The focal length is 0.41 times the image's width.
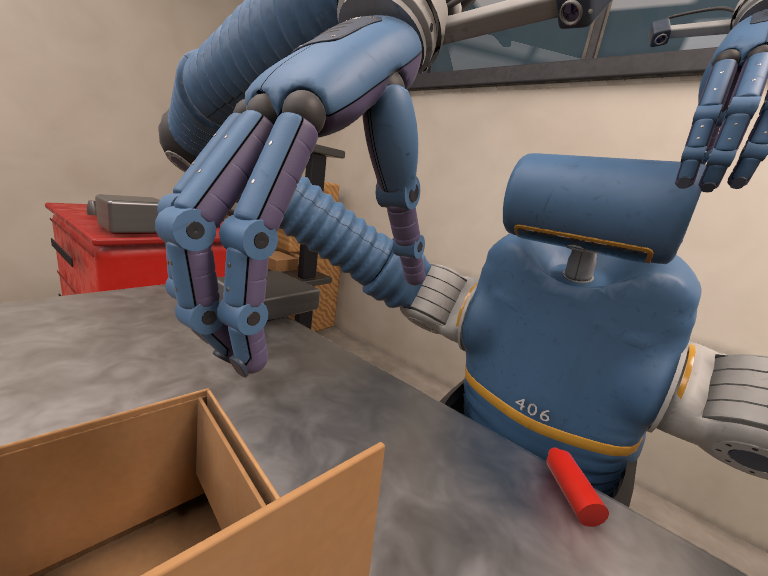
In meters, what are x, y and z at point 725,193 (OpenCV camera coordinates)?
(1.289, -0.357, 1.277)

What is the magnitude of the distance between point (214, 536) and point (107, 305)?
31.47 inches

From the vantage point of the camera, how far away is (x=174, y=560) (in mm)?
82

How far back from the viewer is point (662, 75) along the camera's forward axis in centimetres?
132.5

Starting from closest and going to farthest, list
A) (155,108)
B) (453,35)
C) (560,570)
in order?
(453,35), (560,570), (155,108)

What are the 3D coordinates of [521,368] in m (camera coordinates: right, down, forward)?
(0.232, 0.136, 0.571)

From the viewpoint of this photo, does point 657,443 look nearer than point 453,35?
No

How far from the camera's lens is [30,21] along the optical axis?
75.61 inches

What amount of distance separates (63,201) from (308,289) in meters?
2.484

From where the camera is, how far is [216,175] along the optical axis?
0.130 m

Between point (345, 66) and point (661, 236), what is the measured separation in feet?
1.271

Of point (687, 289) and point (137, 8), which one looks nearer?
point (687, 289)

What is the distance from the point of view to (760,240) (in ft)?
4.060

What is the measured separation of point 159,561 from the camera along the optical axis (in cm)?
26.8

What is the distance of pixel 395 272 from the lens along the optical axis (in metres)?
0.631

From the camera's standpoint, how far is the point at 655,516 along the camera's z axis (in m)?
1.399

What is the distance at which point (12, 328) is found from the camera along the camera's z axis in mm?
563

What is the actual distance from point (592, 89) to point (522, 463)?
66.59 inches

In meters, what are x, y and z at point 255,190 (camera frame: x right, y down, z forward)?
(-0.048, -0.037, 0.127)

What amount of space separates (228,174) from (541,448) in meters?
0.650

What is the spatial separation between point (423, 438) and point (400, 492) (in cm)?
9.5

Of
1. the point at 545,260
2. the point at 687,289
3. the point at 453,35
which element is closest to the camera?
the point at 453,35

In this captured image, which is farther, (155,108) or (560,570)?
(155,108)
